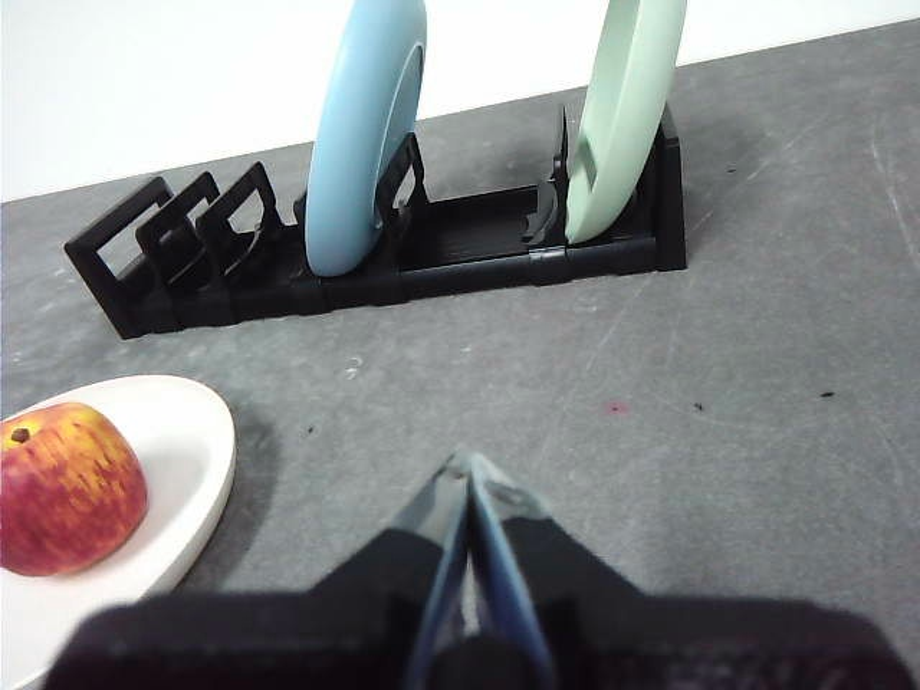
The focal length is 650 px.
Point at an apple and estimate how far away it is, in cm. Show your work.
Pixel: (65, 489)
Endpoints: (74, 403), (74, 572)
Apparent size = 572 − 403 = 169 px
Real size ≈ 7.3 cm
Distance = focal length × real size / apparent size = 650 × 7.3 / 169 = 28.1 cm
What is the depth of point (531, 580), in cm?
8.2
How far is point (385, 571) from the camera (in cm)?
8.3
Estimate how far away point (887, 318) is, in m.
0.308
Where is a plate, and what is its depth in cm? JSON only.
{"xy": [194, 459], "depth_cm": 33.7}
